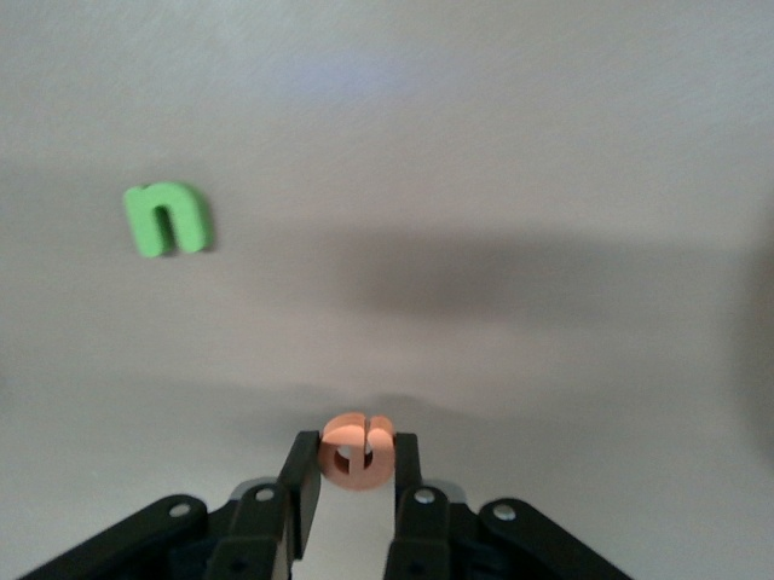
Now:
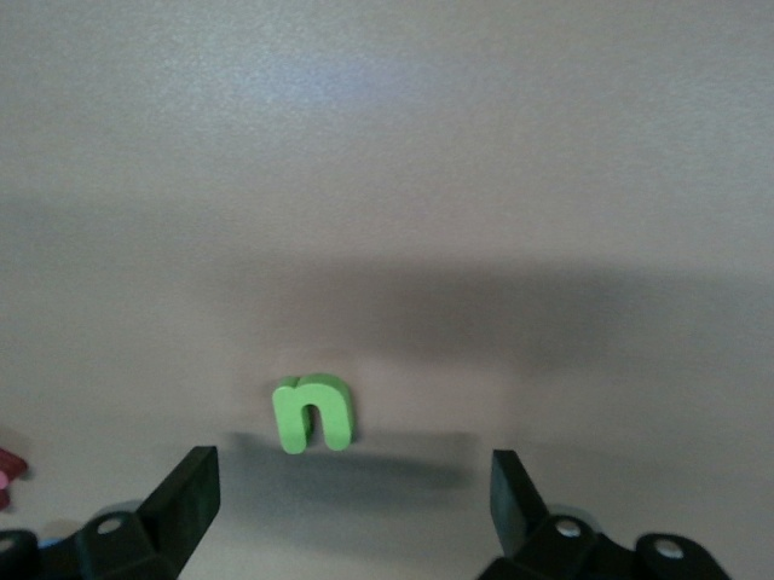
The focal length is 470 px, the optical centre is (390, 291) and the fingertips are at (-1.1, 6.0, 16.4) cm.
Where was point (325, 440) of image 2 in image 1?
[177, 243]
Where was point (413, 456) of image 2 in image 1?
[279, 277]
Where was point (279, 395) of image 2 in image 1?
[129, 197]
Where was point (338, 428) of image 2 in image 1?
[188, 228]
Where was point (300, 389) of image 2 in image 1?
[149, 190]
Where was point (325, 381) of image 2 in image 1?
[175, 185]
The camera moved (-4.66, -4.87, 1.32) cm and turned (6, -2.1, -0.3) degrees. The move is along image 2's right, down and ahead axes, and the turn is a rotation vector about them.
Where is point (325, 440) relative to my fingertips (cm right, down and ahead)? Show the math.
In image 1: (177, 243)
Lens distortion: small
With the camera's turn undone = (177, 243) rotated by (-6, 2.1, 0.3) degrees = (199, 292)
Disparity in y = 292 - 440 = -148 px
Pixels from centre = 292 - 291 = 1 px
Depth = (focal length * move down - pixels from centre * move ahead) / disparity = (470 * (-4.87) - 1 * 1.32) / (-148) = (-2288.9 - 1.32) / (-148) = -2290.22 / (-148) = 15.5 cm
Right of the camera = (x - centre x) * depth / focal length = (325 - 390) * 15.5 / 470 = -2.1 cm
Down from the camera = (y - centre y) * depth / focal length = (440 - 291) * 15.5 / 470 = 4.9 cm
Offset = (right, down, depth) - fingertips = (-2.1, 4.9, 15.5) - (-1.1, 6.0, 16.4) = (-1.0, -1.1, -0.9) cm
Is that point where the fingertips would close? maybe
